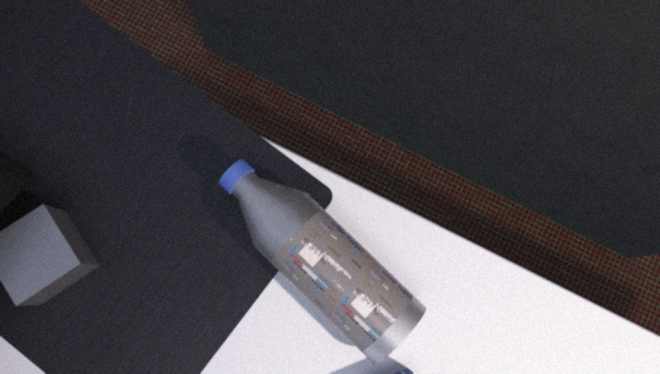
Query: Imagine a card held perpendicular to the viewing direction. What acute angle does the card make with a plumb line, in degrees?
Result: ~80 deg
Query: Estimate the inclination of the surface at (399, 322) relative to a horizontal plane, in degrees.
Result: ~10 deg
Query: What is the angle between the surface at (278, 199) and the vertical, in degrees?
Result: ~57 deg
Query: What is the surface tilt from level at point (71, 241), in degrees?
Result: ~89 deg
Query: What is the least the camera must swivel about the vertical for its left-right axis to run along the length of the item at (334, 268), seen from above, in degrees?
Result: ~44 deg
